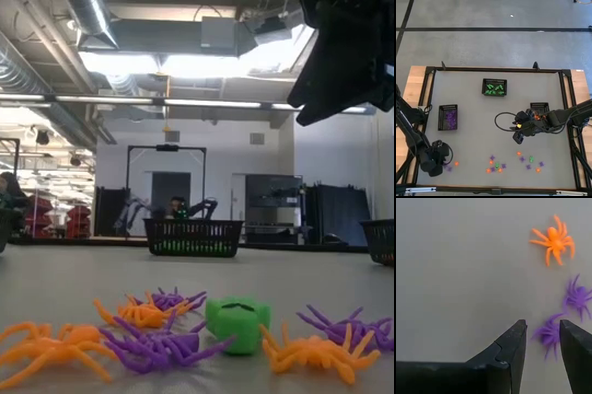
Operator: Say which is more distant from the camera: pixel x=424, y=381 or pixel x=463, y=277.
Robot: pixel x=463, y=277
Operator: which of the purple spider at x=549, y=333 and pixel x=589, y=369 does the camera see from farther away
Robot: the purple spider at x=549, y=333
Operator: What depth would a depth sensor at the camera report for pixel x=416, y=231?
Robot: about 10.0 centimeters
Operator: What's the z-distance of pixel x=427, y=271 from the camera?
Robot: about 10.2 centimeters
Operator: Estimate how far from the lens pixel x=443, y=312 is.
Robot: about 10.4 centimeters
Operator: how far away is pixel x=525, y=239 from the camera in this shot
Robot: about 11.1 centimeters
